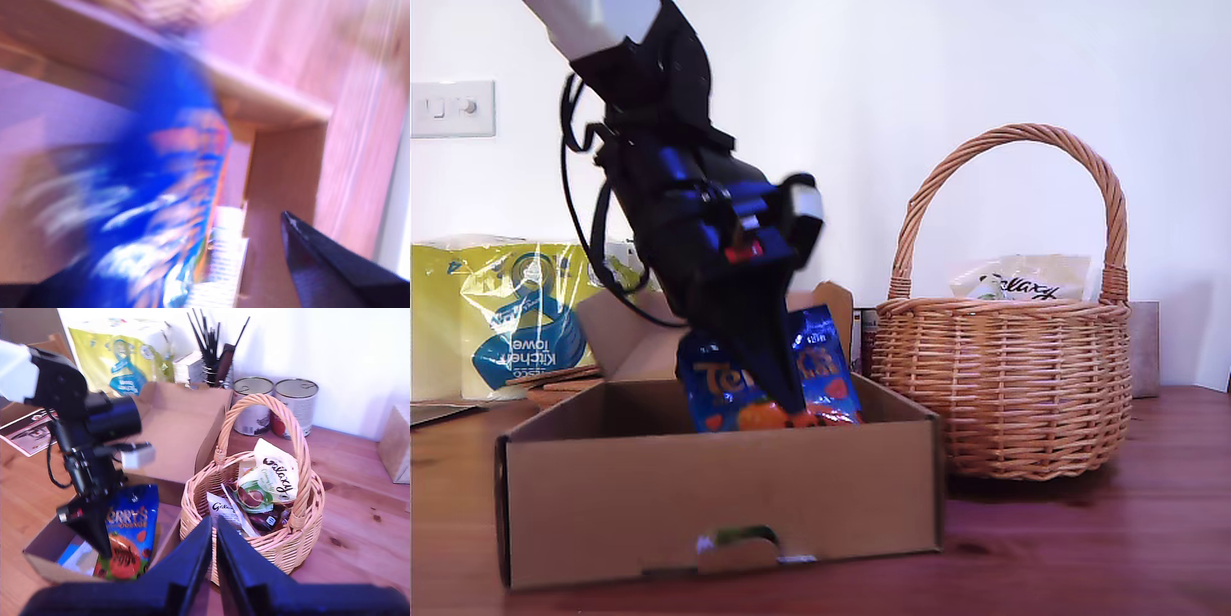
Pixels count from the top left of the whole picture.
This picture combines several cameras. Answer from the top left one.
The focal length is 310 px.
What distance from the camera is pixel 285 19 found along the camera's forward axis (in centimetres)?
23.0

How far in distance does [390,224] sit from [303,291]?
0.223 meters

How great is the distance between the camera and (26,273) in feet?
0.489

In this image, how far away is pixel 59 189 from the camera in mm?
155

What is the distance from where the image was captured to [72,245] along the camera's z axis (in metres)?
0.157

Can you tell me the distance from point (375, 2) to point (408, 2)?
52 millimetres

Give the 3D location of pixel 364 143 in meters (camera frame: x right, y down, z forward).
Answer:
(0.136, -0.009, 0.266)

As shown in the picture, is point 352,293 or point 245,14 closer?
point 352,293

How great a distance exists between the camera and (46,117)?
0.503ft

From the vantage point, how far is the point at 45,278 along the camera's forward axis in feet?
0.498

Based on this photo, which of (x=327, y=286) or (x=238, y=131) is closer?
(x=327, y=286)

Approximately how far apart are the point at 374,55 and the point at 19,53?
270 millimetres

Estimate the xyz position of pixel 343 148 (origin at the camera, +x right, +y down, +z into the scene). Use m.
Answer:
(0.112, -0.005, 0.254)

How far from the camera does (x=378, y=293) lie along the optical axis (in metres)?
0.066

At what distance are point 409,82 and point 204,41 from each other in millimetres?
220

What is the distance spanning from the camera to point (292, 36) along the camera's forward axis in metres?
0.232

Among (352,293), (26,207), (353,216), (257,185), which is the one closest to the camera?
(352,293)
